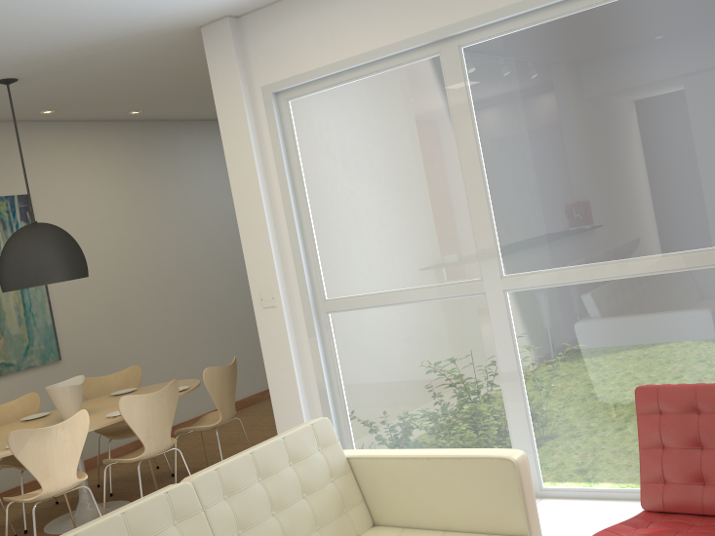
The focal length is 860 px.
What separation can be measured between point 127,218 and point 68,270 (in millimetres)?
2540

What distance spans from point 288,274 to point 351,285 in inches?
18.5

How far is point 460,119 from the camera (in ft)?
15.9

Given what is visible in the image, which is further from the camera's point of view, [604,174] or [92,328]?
[92,328]

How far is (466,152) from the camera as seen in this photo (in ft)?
15.9

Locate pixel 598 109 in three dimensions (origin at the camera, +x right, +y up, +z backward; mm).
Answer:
(1241, 817, -4367)

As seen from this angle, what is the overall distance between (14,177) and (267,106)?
10.7ft

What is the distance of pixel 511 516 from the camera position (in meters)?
3.26

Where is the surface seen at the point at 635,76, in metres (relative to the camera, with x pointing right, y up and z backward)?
(1.39, 0.96, -4.23)

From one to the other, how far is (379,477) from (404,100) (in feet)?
7.72

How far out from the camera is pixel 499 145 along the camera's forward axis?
473 cm

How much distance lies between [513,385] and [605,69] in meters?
1.81

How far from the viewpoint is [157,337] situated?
8759mm

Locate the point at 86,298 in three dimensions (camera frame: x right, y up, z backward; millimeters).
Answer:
(-2508, -281, -8166)

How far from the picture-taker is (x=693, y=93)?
408 centimetres

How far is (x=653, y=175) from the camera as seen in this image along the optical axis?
14.0 feet

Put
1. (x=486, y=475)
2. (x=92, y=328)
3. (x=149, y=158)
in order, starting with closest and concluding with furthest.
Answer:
1. (x=486, y=475)
2. (x=92, y=328)
3. (x=149, y=158)

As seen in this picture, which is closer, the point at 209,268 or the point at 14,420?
the point at 14,420

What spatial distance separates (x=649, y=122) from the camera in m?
4.23

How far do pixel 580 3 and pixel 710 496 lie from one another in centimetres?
247

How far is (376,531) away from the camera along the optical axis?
11.7 feet

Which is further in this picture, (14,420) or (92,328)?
(92,328)

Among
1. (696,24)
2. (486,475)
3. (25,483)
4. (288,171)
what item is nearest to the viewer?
(486,475)
